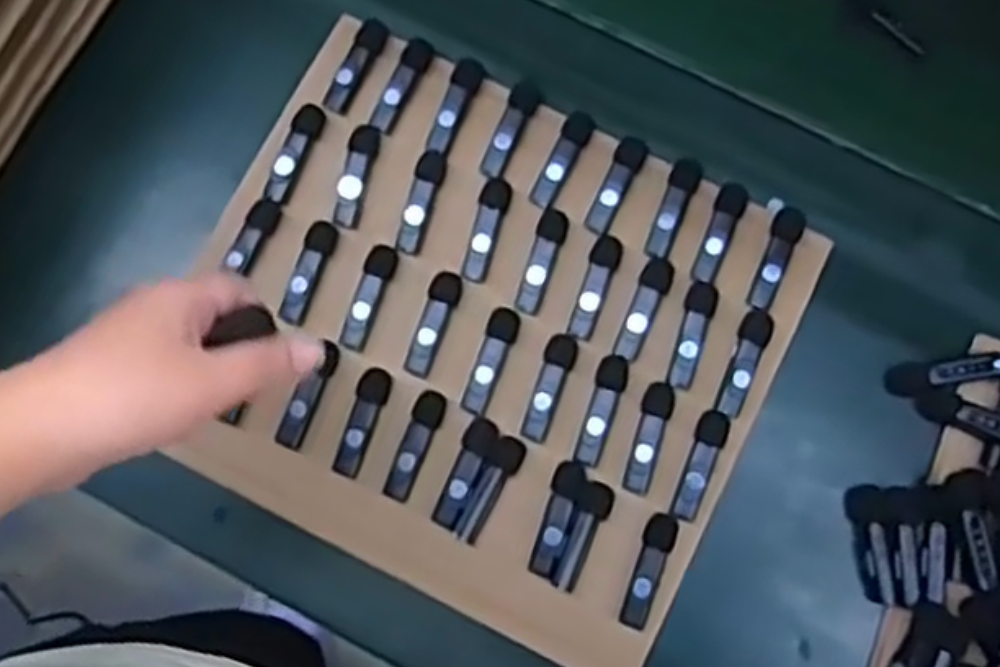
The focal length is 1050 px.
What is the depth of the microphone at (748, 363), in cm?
63.4
